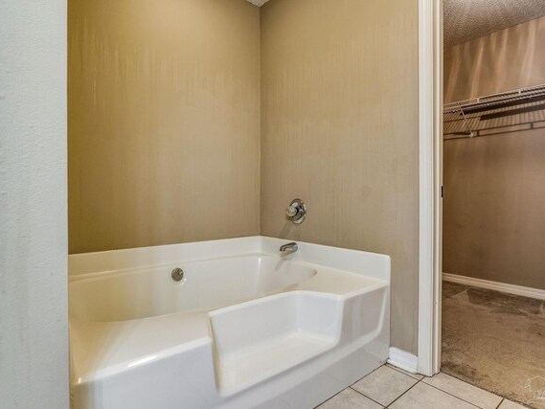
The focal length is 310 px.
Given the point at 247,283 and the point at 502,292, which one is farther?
the point at 502,292

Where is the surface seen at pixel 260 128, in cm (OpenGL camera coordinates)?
(-9, 58, -233)

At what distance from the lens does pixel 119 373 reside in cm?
75

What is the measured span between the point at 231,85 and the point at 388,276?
5.26 ft

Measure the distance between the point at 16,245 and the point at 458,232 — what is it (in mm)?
3411

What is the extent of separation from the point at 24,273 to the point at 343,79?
5.60 ft

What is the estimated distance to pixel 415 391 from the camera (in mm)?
1310

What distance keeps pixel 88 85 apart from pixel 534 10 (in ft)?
10.8

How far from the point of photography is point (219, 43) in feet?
6.86

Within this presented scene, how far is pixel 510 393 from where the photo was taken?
130 centimetres

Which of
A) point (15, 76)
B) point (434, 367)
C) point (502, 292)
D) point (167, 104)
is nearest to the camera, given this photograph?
point (15, 76)

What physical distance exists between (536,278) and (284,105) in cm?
258

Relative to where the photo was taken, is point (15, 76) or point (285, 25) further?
point (285, 25)

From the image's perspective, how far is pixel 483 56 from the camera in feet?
9.32

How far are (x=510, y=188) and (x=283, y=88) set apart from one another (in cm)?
222

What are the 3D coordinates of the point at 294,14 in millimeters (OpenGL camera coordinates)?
(149, 1279, -2065)

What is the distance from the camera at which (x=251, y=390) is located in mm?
1002

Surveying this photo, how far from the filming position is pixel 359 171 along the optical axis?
1.70 metres

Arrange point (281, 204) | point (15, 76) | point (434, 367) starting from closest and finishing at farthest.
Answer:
point (15, 76) < point (434, 367) < point (281, 204)

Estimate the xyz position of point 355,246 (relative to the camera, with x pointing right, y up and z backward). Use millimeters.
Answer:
(466, -236, -1709)

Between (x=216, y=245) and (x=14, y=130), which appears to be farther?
(x=216, y=245)

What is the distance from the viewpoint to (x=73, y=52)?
5.02 feet

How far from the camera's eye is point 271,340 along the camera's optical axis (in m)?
1.22
